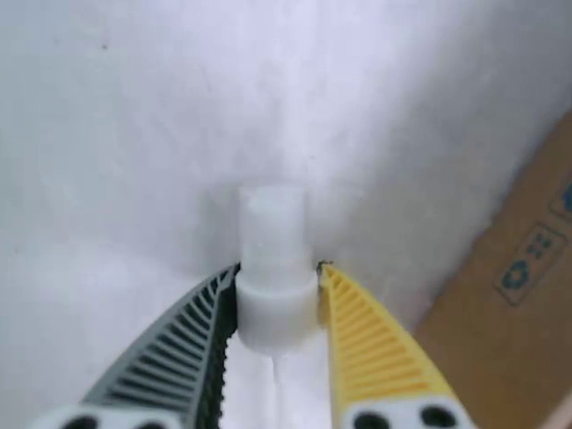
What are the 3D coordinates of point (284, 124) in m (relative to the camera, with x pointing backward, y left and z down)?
(-0.121, 0.001, -0.026)

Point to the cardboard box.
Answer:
(505,305)

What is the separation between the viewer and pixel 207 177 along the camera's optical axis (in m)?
0.127

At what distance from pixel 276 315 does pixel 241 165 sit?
46 millimetres

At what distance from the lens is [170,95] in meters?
0.117

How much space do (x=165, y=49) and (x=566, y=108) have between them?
0.116 metres

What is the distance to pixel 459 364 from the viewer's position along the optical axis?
0.402 ft

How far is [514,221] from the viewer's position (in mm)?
125

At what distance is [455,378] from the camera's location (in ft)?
0.399

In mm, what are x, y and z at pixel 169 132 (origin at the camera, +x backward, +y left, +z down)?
(-121, 34, -24)

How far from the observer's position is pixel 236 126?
12.1cm

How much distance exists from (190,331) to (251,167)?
0.170ft

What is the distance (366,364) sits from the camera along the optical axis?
0.091 m

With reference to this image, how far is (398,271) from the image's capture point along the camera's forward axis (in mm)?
141

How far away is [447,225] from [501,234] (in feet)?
0.050
